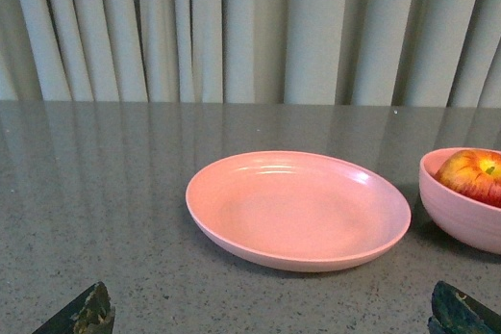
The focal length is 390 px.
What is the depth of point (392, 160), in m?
0.495
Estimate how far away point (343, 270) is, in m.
0.294
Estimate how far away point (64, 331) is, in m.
0.077
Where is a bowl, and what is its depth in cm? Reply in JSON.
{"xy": [491, 229], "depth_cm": 27.9}
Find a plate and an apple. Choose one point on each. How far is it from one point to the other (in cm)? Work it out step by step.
Plate: pixel (297, 211), depth: about 36.2 cm
Apple: pixel (485, 176), depth: about 30.6 cm
Gap in the image plane: about 14.4 cm
Depth gap = 36.2 - 30.6 = 5.6 cm
Straight-line distance = sqrt(gap in the image plane^2 + depth gap^2) = sqrt(14.4^2 + 5.6^2) = 15.5 cm
